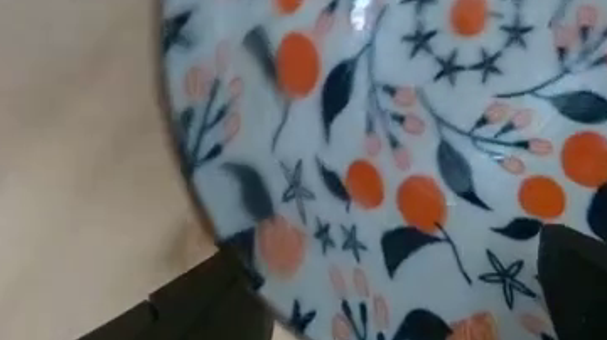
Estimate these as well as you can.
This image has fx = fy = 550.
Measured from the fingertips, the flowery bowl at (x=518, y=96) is 51 millimetres away.
